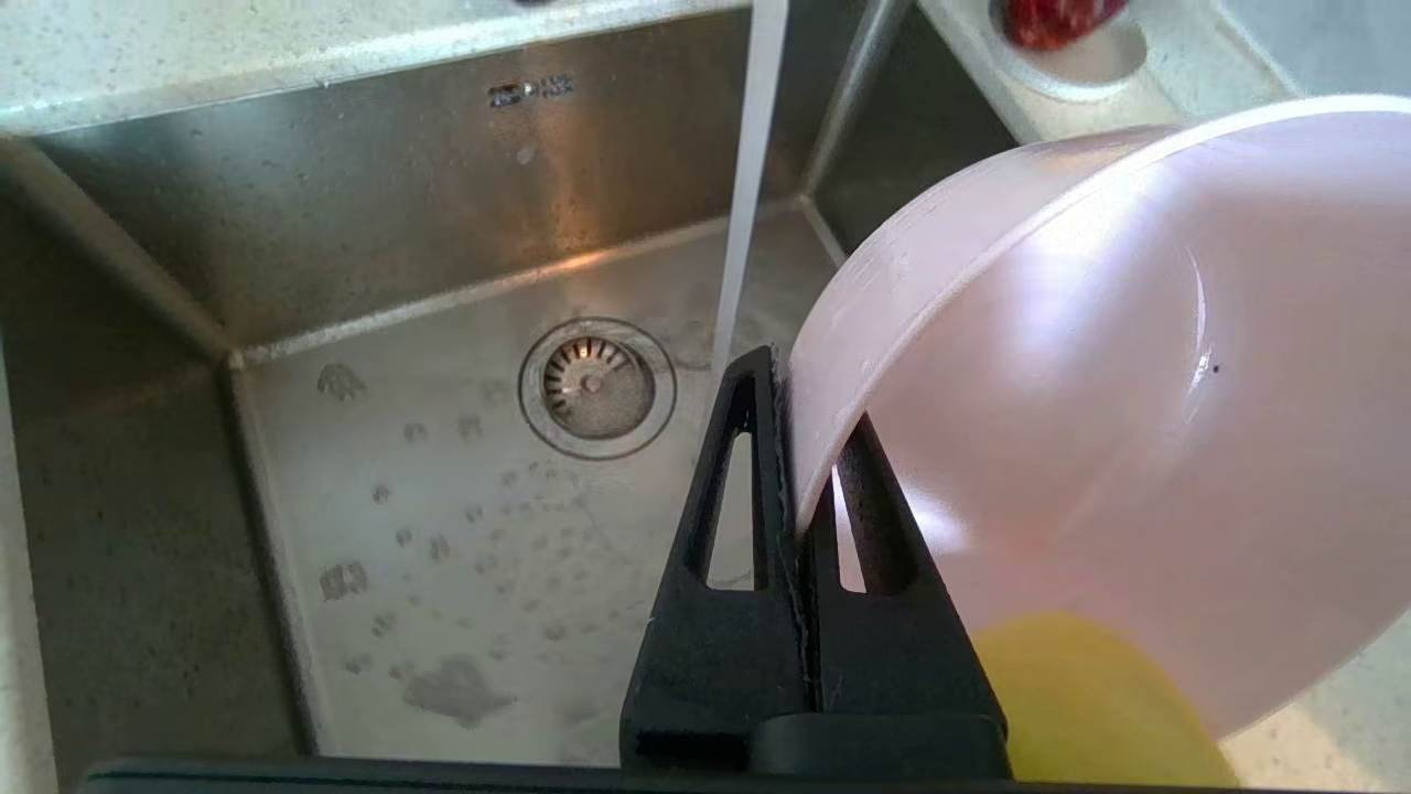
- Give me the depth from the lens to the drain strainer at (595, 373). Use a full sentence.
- The camera is separated from the drain strainer at (595, 373) by 21.0 in.
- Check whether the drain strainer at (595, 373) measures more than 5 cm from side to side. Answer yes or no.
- Yes
